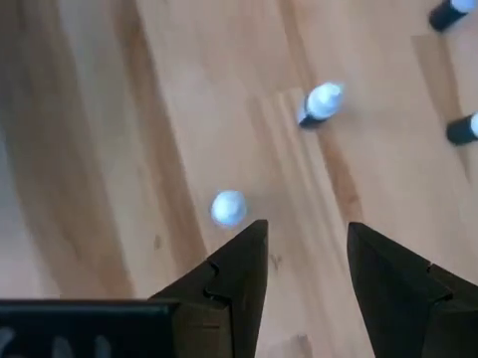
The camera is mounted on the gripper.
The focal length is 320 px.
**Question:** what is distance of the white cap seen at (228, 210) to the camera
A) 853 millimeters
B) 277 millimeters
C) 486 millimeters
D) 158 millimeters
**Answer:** D

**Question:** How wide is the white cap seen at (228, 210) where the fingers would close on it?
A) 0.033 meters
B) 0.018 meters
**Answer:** B

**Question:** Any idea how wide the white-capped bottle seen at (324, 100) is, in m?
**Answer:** 0.017 meters

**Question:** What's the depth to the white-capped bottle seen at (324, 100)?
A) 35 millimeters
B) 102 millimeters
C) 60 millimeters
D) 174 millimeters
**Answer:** D

